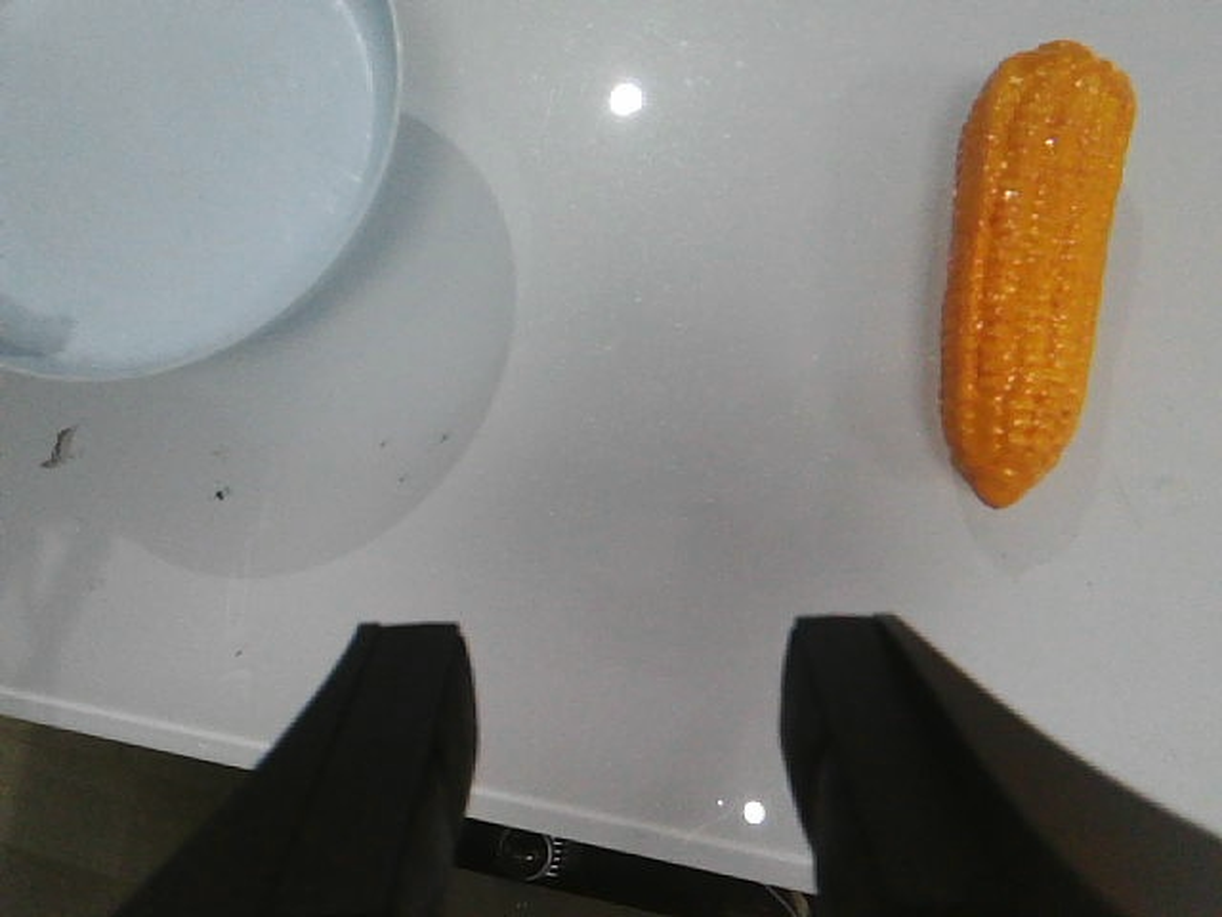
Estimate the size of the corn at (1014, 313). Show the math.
Real size ≈ 13.3 cm
Edge pixels: (982, 498), (1062, 41)
Apparent size = √((1062 - 982)² + (498 - 41)²) = 464 px
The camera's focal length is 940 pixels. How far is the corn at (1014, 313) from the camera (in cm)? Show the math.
Depth = focal length × real size / apparent size = 940 × 13.3 / 464 = 26.9 cm
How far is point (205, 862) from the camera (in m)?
0.074
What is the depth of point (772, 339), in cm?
31.3
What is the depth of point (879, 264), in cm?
31.0
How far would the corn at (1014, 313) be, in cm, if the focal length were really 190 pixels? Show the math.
Depth = focal length × real size / apparent size = 190 × 13.3 / 464 = 5.4 cm
